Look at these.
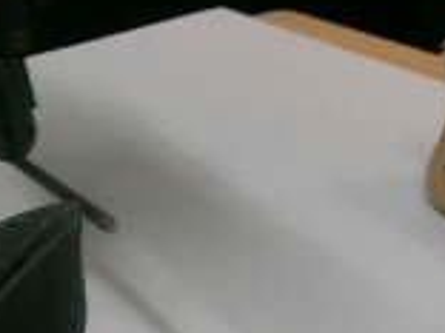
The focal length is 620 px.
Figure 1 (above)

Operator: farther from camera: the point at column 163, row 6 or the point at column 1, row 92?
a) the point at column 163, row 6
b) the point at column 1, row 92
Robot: a
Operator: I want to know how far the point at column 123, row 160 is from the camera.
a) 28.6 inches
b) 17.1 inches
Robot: b
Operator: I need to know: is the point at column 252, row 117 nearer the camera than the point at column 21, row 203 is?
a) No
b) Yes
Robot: a
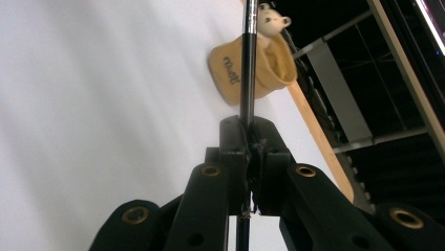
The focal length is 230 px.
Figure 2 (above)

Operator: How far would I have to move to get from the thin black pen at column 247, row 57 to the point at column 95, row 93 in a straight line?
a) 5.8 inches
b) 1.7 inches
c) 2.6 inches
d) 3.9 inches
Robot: a
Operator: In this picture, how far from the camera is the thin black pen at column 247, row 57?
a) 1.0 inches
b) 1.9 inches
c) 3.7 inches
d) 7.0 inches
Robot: c
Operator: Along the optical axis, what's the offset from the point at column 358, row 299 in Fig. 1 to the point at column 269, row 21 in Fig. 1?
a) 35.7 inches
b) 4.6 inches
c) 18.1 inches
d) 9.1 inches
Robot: c
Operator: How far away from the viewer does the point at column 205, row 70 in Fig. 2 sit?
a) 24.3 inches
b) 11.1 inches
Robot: b
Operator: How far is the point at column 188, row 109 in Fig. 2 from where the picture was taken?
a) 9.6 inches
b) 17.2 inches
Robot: a
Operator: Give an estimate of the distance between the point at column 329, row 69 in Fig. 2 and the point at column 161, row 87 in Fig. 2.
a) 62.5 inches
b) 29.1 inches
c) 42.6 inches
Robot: a
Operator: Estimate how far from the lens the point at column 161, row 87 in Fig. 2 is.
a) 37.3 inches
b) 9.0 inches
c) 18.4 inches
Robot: b
